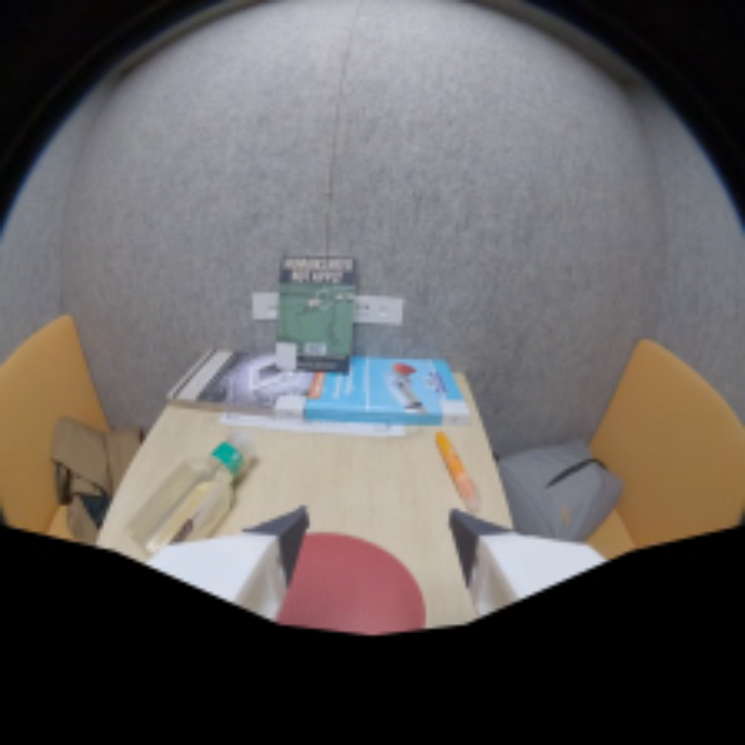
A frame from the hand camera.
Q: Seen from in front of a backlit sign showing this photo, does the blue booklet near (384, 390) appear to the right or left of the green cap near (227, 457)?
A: Right.
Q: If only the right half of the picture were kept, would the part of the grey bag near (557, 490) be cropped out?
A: No.
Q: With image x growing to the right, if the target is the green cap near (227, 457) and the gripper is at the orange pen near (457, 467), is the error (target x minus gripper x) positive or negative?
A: Negative.
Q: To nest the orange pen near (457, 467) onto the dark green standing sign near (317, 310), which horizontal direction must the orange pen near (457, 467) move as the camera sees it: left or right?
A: Left.
